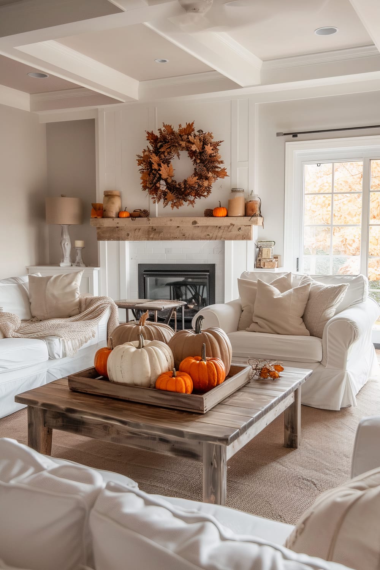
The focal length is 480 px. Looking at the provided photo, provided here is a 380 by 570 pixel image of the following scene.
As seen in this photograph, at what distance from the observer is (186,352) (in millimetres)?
2223

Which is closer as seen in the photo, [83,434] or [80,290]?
[83,434]

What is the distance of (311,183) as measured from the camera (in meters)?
5.40

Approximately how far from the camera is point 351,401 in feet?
10.7

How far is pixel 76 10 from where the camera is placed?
335 cm

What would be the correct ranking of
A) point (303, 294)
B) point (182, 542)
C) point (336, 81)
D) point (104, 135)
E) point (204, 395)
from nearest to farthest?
point (182, 542), point (204, 395), point (303, 294), point (336, 81), point (104, 135)

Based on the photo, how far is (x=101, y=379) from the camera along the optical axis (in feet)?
7.36

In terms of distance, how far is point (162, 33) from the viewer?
12.0 feet

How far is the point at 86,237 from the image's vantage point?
21.8ft

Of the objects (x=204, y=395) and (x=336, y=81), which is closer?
(x=204, y=395)

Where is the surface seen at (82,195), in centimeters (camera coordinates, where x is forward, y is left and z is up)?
(661, 146, 122)

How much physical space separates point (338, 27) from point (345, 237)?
208 cm

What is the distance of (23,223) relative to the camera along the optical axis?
6.36 metres

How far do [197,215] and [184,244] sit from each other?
1.29 feet

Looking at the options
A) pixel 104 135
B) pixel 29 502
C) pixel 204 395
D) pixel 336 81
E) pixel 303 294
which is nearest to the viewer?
pixel 29 502

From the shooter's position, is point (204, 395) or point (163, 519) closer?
point (163, 519)

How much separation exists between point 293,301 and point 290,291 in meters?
0.10

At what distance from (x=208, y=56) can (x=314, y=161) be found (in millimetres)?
1759

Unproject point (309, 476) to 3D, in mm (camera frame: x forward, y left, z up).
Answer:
(2328, -574, -920)

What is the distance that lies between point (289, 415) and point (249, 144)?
11.7 ft

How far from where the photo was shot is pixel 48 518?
58 cm

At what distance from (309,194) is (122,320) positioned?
272 cm

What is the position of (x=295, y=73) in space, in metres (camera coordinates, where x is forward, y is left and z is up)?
(4.89, -1.06, 2.13)
